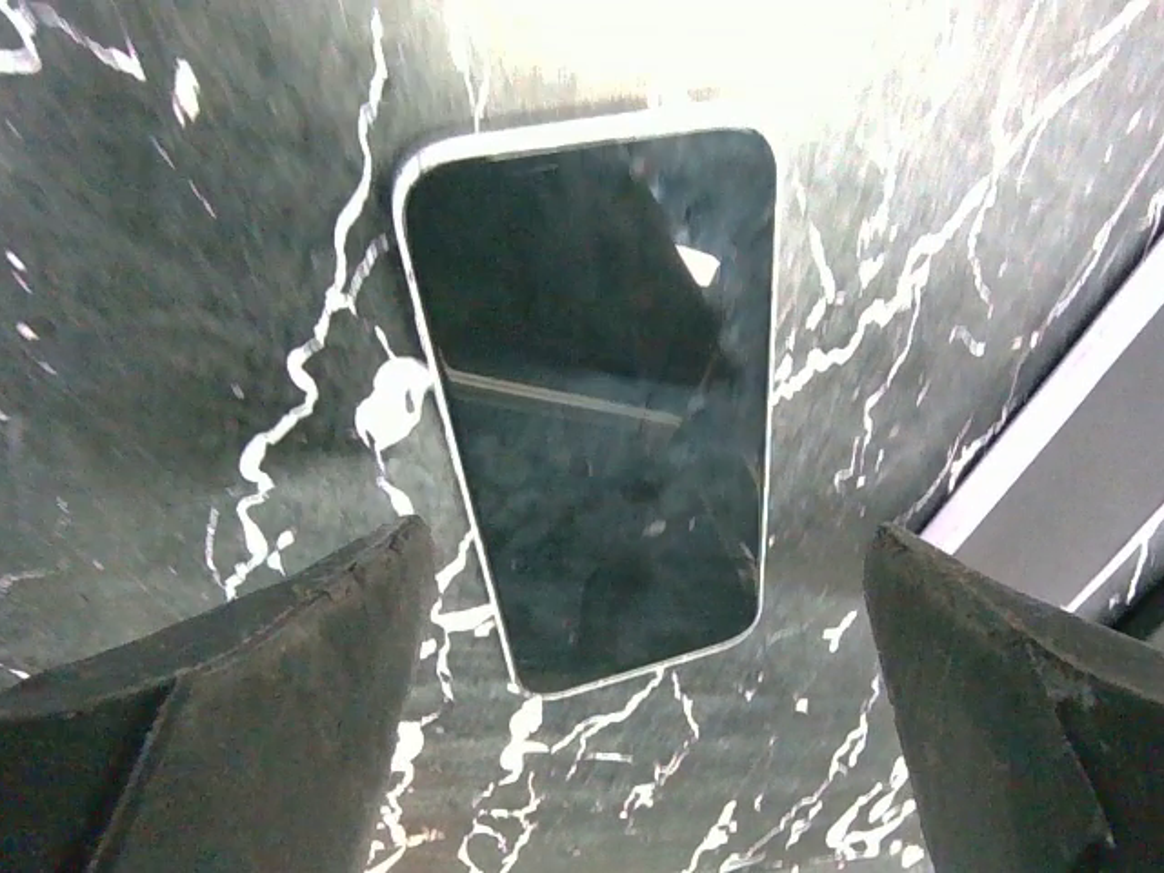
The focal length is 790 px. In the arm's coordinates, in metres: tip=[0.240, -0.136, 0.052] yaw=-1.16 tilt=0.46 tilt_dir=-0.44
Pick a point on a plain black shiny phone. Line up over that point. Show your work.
Plain black shiny phone: pixel (602, 390)
Where the gripper would land: (589, 435)
Gap right in the picture ≈ 0.003 m
Gap up in the picture ≈ 0.010 m
Picture right, in the arm's axes = (cos(yaw), sin(yaw)) = (cos(-1.16), sin(-1.16)) = (0.399, -0.917)
Picture up, in the arm's axes = (-sin(yaw), cos(yaw)) = (0.917, 0.399)
Move = gap right · picture right + gap up · picture up = 0.003 · (0.399, -0.917) + 0.010 · (0.917, 0.399) = (0.010, 0.001) m
Goal = tip + move = (0.240, -0.136) + (0.010, 0.001) = (0.250, -0.135) m
Distance to move = √(0.010² + 0.001²) = 0.010 m
Lined up before moving (within 0.02 m)? 0.010 < 0.02, so yes
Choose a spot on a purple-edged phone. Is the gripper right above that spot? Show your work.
Purple-edged phone: pixel (1159, 390)
Where the gripper would land: (589, 435)
Gap right in the picture ≈ 0.161 m
Gap up in the picture ≈ -0.011 m (measured parallel to the ground, though from here the point appears above the landing spot)
Picture right, in the arm's axes = (cos(yaw), sin(yaw)) = (cos(-1.16), sin(-1.16)) = (0.399, -0.917)
Picture up, in the arm's axes = (-sin(yaw), cos(yaw)) = (0.917, 0.399)
Move = gap right · picture right + gap up · picture up = 0.161 · (0.399, -0.917) + (-0.011) · (0.917, 0.399) = (0.054, -0.152) m
Goal = tip + move = (0.240, -0.136) + (0.054, -0.152) = (0.294, -0.288) m
Distance to move = √(0.054² + (-0.152)²) = 0.161 m
Lined up (within 0.02 m)? 0.161 ≥ 0.02, so no
